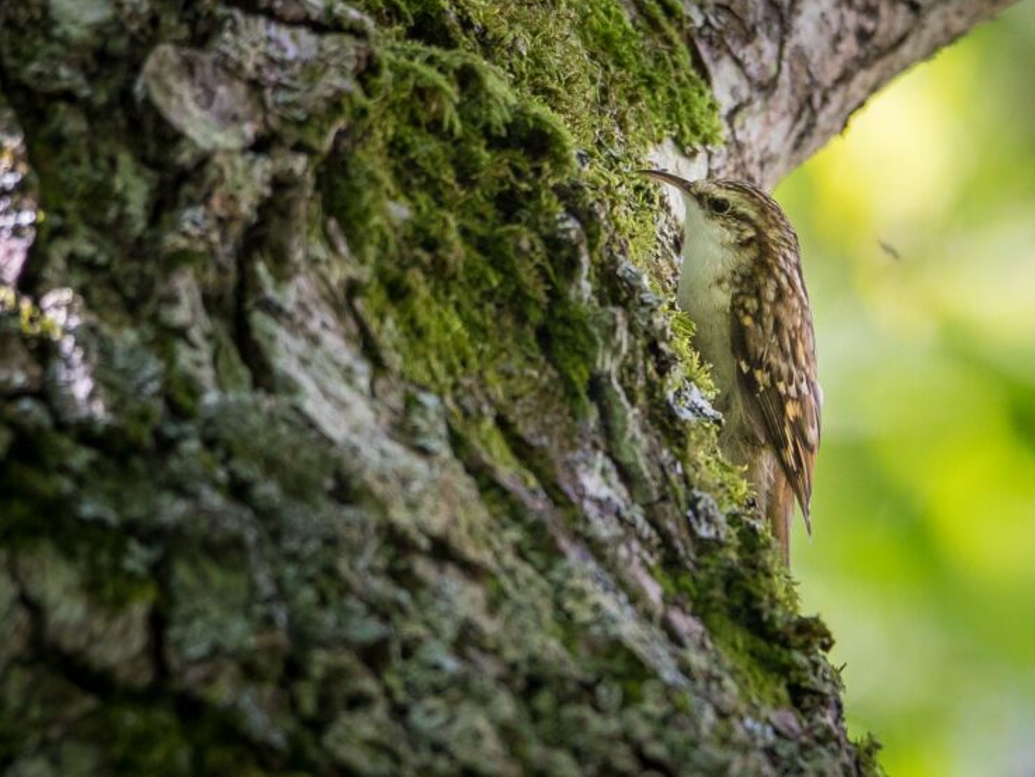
The distance from the camera to the bird seen at 754,340 is 0.604 metres.
In this image, the depth of the spot at pixel 150,472 is roughly 0.352 metres.
In this image, the depth of the spot at pixel 115,277 is roughly 0.362 metres.
The spot at pixel 267,295 sits 0.370 metres from the camera.
The camera depth at the spot at pixel 271,402 is 0.363 metres.
Taking depth into account, the bird seen at 754,340 and the spot at pixel 271,402 are 0.264 metres apart.
